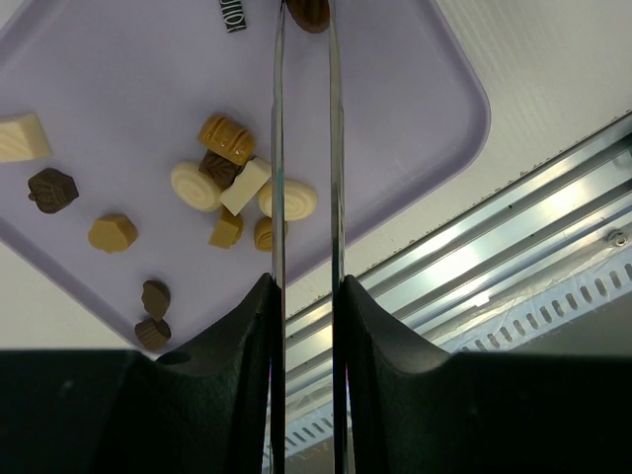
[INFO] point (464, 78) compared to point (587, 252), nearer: point (464, 78)
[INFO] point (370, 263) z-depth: 0.28 m
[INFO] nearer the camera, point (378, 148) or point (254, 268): point (378, 148)
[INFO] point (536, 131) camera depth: 0.24 m
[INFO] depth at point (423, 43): 0.22 m
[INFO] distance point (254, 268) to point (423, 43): 0.18 m
